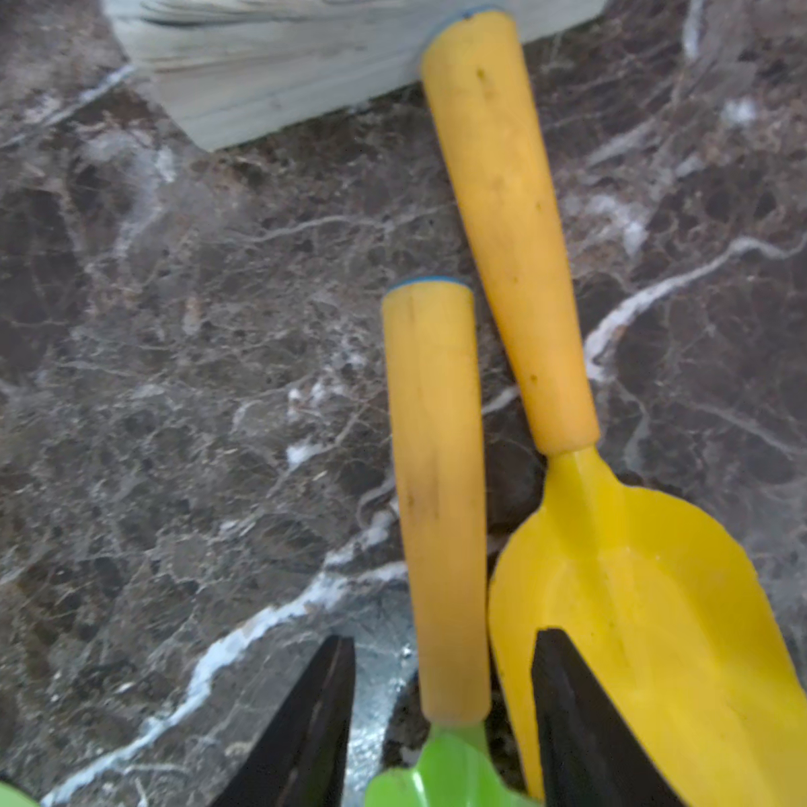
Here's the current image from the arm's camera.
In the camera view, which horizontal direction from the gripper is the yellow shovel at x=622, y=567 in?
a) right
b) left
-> a) right
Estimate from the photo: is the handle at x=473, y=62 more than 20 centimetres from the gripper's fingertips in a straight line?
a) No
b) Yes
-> a) No
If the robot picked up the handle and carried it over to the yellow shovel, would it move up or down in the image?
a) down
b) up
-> a) down
